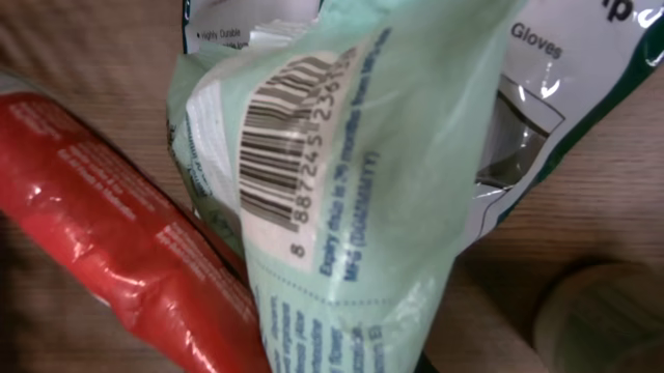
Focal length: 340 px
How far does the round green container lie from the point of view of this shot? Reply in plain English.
Close to 12.7 cm.
